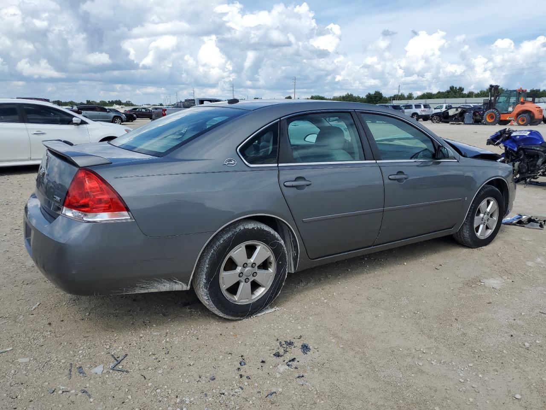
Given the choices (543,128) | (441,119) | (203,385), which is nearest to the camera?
(203,385)

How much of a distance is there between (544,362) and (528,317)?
0.64 meters

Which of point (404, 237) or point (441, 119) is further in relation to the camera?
point (441, 119)

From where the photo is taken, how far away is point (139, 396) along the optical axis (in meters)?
2.54

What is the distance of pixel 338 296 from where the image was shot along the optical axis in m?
3.83

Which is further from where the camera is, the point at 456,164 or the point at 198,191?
the point at 456,164

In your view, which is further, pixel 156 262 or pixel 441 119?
pixel 441 119

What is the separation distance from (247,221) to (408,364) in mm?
1429

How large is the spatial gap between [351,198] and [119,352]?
2.08m

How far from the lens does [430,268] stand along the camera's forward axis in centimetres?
449

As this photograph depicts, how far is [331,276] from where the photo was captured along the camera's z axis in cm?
427

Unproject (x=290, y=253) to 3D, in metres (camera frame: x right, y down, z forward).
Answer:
(0.14, 0.38, 3.58)

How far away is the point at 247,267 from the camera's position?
3.29 metres

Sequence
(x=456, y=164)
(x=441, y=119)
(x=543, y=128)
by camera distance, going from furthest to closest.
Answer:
(x=441, y=119) > (x=543, y=128) > (x=456, y=164)

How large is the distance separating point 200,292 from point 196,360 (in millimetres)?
461

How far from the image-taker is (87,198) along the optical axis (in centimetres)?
275

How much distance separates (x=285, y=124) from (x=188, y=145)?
81 cm

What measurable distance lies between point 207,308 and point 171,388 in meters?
0.90

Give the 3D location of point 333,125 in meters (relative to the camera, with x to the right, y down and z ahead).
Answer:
(0.52, -0.67, 3.85)

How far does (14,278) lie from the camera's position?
403 cm

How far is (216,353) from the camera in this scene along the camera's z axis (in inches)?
117

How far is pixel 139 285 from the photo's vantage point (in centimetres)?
294

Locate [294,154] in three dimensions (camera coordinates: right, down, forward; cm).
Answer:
(17, -40, 353)
